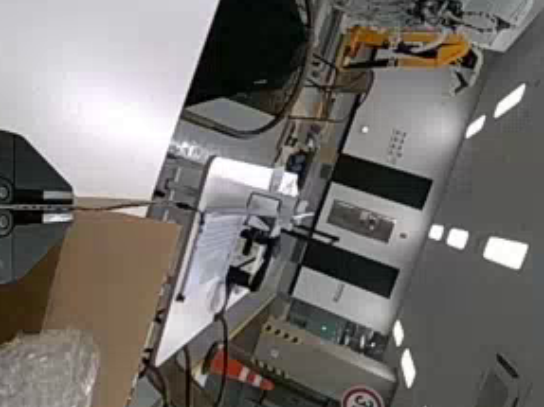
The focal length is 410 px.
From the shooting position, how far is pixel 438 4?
3462 mm

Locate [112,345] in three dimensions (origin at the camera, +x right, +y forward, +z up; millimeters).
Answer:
(-113, 280, -101)

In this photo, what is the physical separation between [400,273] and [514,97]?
4.405 m

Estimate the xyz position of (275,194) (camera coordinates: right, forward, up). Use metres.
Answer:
(0.010, 1.445, 0.033)

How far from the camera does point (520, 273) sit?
4.298 metres

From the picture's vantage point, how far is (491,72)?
882.6cm

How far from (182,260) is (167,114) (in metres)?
0.588

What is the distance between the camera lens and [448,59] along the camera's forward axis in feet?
18.674

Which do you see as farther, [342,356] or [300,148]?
[342,356]

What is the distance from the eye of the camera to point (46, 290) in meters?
0.227

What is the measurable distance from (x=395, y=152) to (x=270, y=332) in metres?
4.751

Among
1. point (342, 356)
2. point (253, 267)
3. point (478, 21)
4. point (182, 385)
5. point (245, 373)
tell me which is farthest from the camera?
point (342, 356)

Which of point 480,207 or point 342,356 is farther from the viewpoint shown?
point 342,356

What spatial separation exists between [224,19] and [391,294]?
9.280 m

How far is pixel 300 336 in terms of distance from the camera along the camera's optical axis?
26.342 ft

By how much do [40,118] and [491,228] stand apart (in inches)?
241.80

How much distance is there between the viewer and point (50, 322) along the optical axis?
231 millimetres

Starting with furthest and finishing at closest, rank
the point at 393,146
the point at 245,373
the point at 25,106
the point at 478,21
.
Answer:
the point at 393,146
the point at 245,373
the point at 478,21
the point at 25,106

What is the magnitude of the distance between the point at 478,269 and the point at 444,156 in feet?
13.597

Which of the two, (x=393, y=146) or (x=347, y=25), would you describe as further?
(x=393, y=146)

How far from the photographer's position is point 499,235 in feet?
17.282

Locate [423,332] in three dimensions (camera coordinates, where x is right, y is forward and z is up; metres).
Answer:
(2.511, 7.034, -2.156)

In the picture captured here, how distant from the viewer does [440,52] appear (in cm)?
568.3
